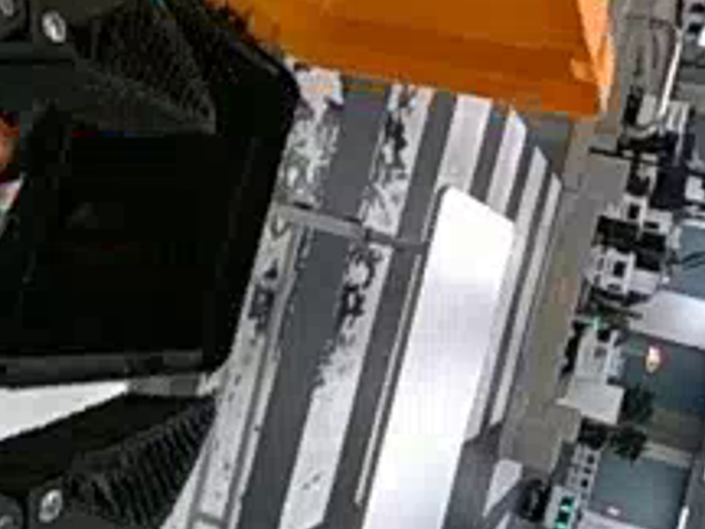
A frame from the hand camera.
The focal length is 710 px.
Operator: need distance point (x=585, y=462) to the toolbox at (x=141, y=259)
(in meters) Roughly is fine.
Robot: 14.1
Operator: What is the true 3D distance from point (x=177, y=155) to point (x=164, y=334) in meters? Roughly is fine.
Robot: 0.1
Operator: Does the toolbox at (x=141, y=259) sit beyond the 0.23 m mark from the camera?
Robot: yep
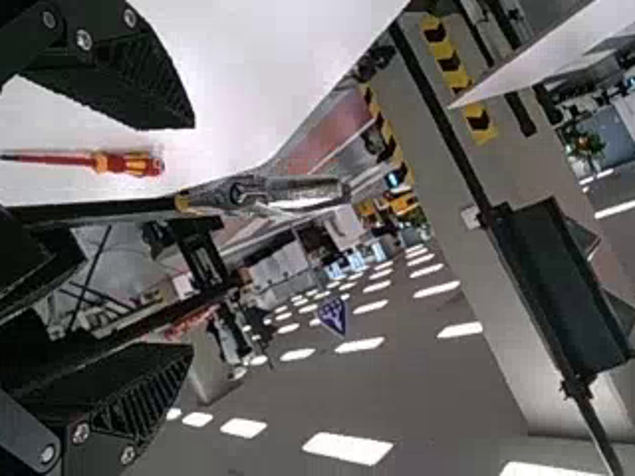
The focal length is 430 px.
Operator: need distance point (x=508, y=258) to point (x=376, y=433)
(in meters) Roughly is fine.
Robot: 2.8
Operator: What is the true 3D distance from point (x=32, y=139) to point (x=503, y=350) in meters? Roughly is fine.
Robot: 2.8
Operator: Does point (x=209, y=292) sit beyond the 3 m mark from the camera?
Robot: nope
